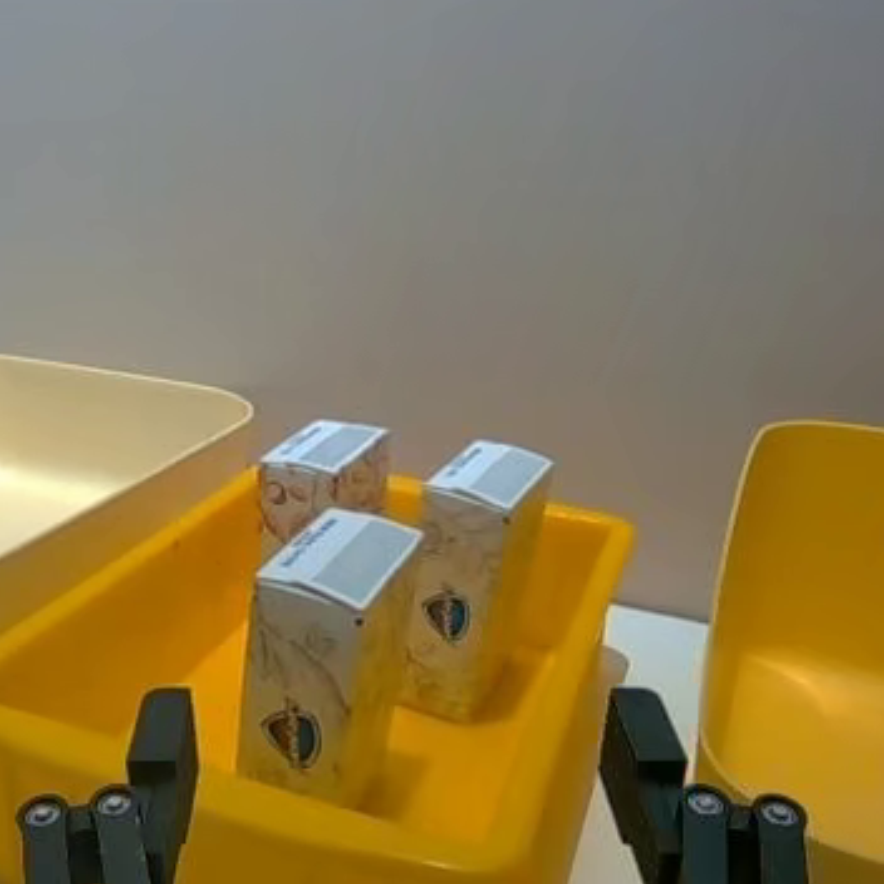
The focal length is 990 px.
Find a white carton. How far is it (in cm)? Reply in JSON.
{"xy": [490, 490], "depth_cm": 36.4}
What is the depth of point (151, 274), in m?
0.564
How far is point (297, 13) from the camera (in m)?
0.477
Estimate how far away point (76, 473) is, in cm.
62.0
